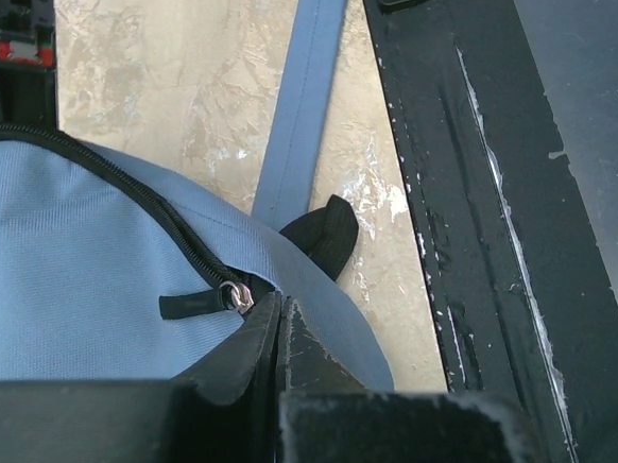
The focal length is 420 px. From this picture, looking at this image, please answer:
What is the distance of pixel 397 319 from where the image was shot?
0.284 m

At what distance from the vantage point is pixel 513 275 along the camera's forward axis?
0.274m

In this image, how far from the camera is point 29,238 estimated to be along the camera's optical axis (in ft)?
0.614

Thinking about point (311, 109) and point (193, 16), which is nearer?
point (311, 109)

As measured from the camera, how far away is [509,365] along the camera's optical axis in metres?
0.259

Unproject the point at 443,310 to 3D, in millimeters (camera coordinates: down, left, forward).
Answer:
(53, -90, 278)

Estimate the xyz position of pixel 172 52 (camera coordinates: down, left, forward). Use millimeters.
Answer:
(-169, 129, 390)

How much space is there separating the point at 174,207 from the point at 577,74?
0.298 meters

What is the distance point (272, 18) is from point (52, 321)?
1.042 ft

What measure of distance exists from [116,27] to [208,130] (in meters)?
0.170

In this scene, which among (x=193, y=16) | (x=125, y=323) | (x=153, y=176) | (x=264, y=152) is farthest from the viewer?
(x=193, y=16)

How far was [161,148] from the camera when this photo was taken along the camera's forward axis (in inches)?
14.20

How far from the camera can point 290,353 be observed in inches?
3.68

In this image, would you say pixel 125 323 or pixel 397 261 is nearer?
pixel 125 323

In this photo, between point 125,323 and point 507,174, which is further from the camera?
point 507,174

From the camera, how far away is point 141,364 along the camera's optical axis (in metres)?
0.186

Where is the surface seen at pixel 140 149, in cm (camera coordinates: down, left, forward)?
(-7.3, 14.9, 36.5)

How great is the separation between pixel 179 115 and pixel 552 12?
0.313m

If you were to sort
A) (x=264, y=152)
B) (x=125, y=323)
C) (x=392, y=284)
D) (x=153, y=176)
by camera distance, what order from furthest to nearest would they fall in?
1. (x=264, y=152)
2. (x=392, y=284)
3. (x=153, y=176)
4. (x=125, y=323)

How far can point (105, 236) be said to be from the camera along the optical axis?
0.195 m

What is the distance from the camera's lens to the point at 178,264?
195 millimetres

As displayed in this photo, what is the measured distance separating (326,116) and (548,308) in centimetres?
21.4

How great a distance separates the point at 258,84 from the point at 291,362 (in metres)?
0.317
